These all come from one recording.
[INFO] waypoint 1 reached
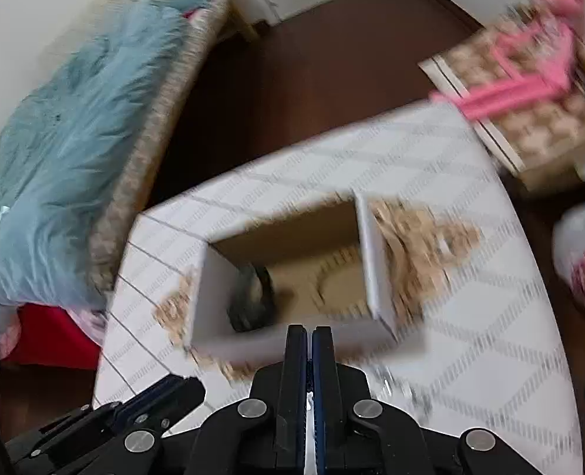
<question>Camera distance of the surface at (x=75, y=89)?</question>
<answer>1.677 meters.</answer>
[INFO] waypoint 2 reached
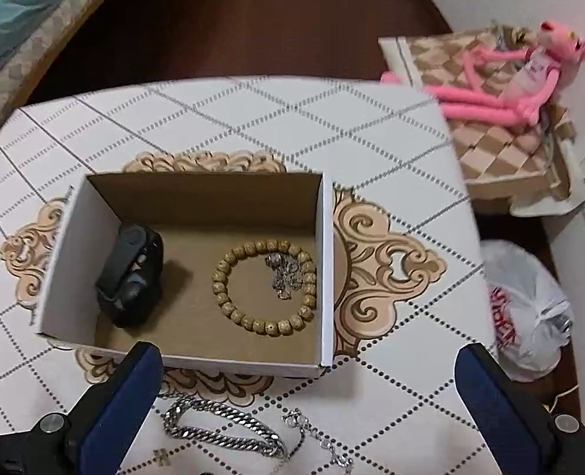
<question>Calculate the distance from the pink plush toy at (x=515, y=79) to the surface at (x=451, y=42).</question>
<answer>0.212 meters.</answer>
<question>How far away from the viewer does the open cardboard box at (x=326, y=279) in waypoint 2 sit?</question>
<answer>0.195 meters.</answer>
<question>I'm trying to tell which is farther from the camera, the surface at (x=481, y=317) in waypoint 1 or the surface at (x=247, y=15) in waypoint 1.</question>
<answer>The surface at (x=247, y=15) in waypoint 1.</answer>
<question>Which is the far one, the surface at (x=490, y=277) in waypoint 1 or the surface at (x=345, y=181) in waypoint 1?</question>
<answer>The surface at (x=345, y=181) in waypoint 1.</answer>
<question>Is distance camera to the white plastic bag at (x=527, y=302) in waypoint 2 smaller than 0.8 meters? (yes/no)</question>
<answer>Yes.</answer>
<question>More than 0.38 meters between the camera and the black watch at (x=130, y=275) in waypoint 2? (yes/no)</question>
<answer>No.</answer>
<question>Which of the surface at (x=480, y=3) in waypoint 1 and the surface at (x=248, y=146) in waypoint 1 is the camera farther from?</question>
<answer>The surface at (x=248, y=146) in waypoint 1.</answer>
